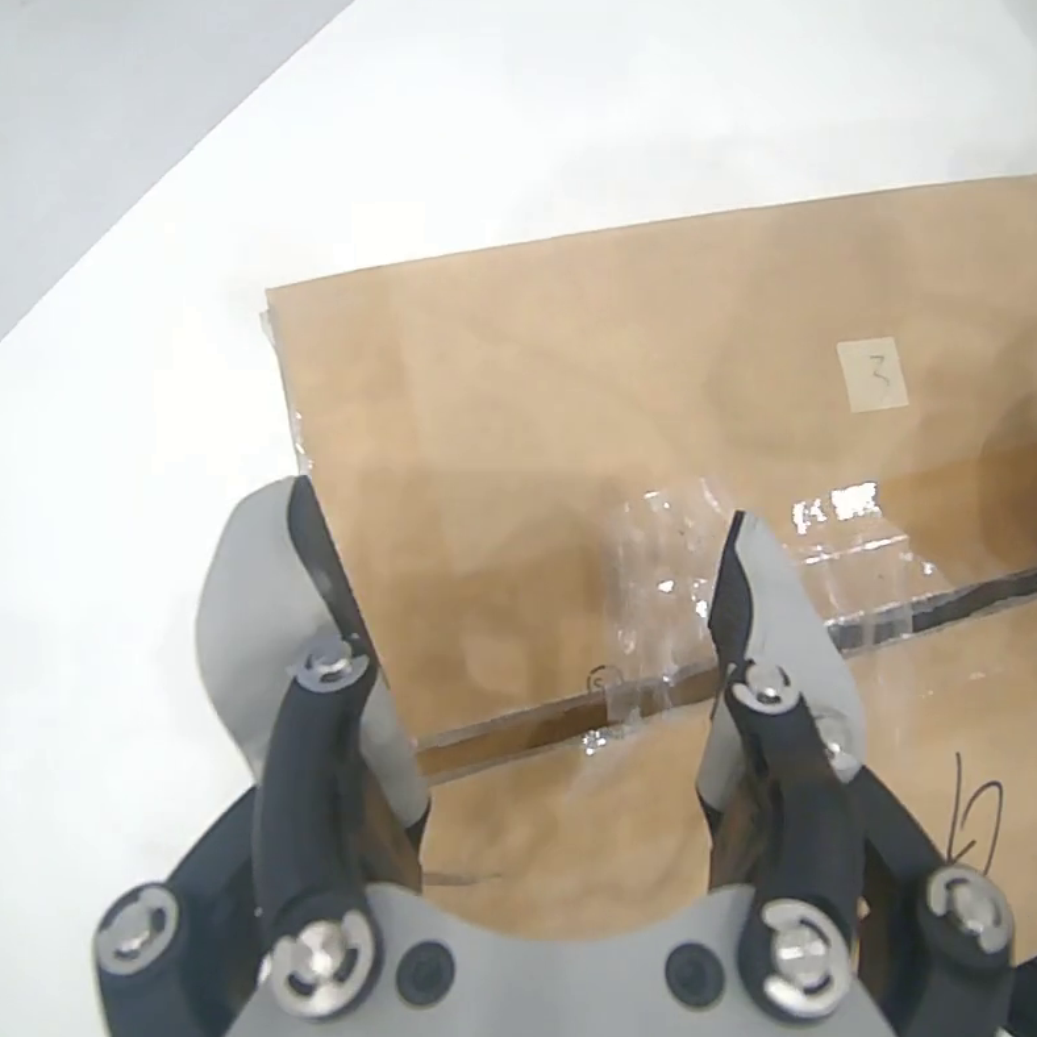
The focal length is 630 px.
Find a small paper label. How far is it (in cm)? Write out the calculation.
Position in the image: (873, 370)
Opposite edges: (864, 340), (880, 408)
Apparent size = sqrt((880 - 864)^2 + (408 - 340)^2) = 70 px
Real size ≈ 2.0 cm
Depth = focal length * real size / apparent size = 630 * 2.0 / 70 = 18.0 cm
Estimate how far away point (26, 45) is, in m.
0.876
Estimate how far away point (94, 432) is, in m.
0.294
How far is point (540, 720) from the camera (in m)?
0.157
